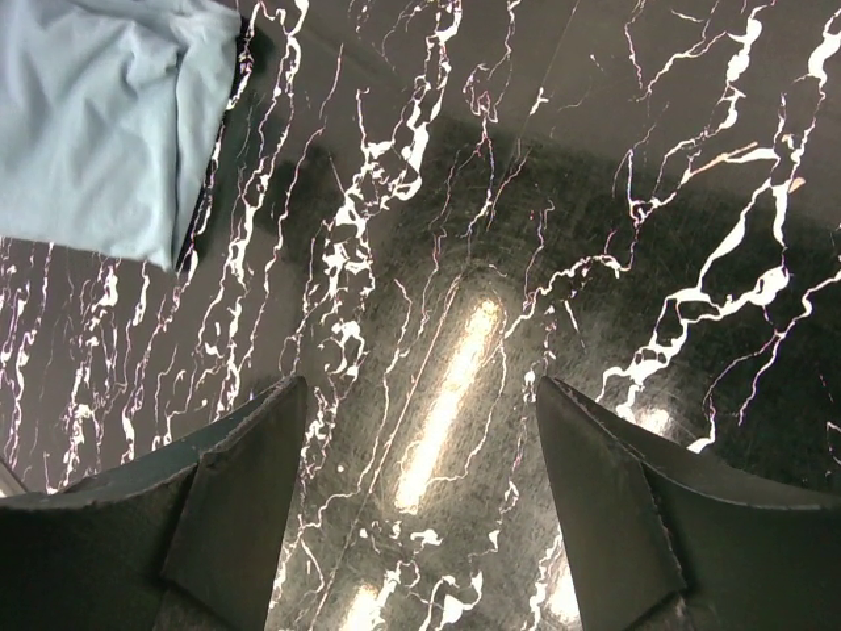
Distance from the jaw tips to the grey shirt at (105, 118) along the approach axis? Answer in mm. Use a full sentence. The approach-axis offset between the TCP and the grey shirt at (105, 118) is 296 millimeters.
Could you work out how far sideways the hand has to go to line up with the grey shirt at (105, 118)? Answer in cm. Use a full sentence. Compared with the fingertips, the grey shirt at (105, 118) sits off to the side by 24.7 centimeters to the left.
